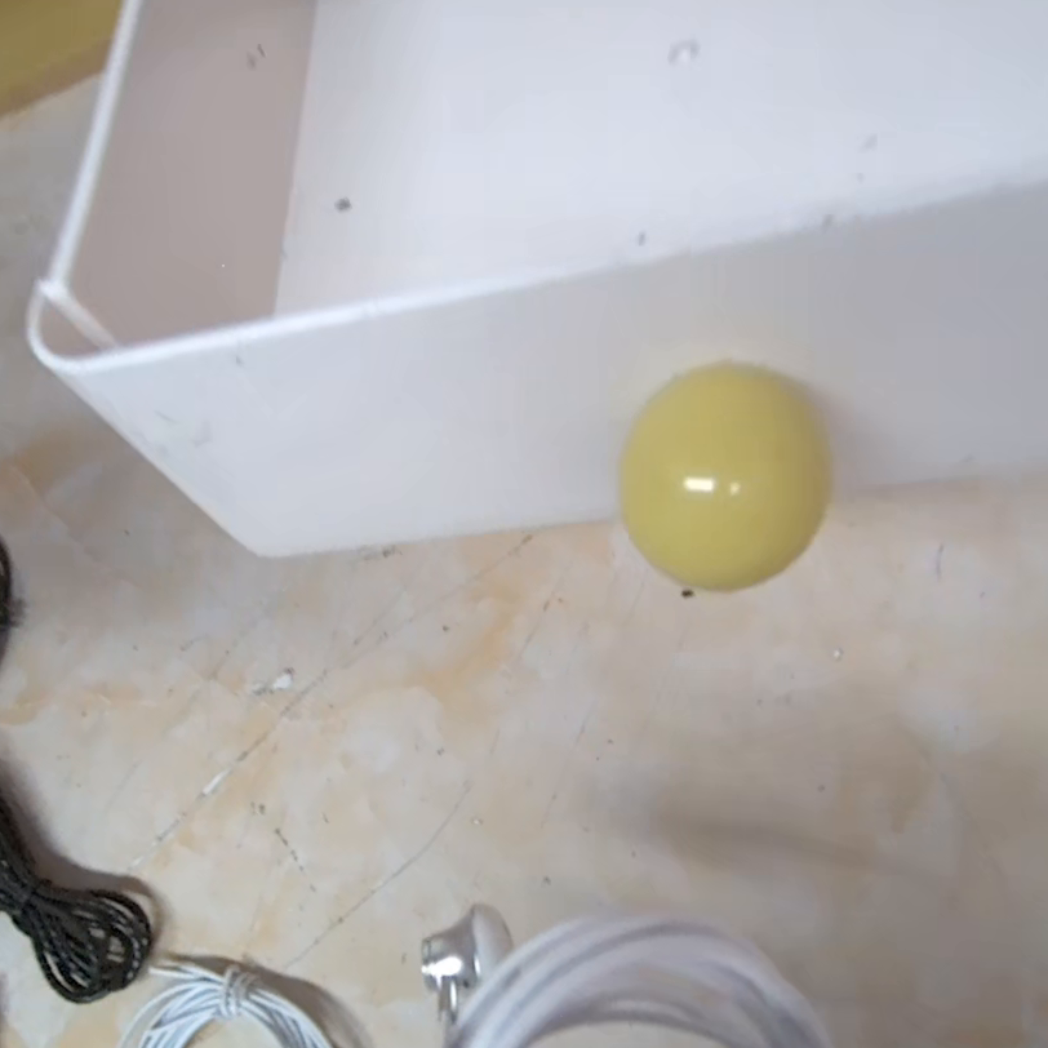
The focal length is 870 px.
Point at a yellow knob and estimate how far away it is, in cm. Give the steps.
Location: (722, 451)
Edge pixels: (620, 476), (830, 476)
Size in pixels = 830 - 620 = 210 px
Real size ≈ 2.7 cm
Depth = focal length · real size / size in pixels = 870 · 2.7 / 210 = 11.2 cm
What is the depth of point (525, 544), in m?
0.247
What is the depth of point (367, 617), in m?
0.255
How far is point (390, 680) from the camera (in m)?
0.245
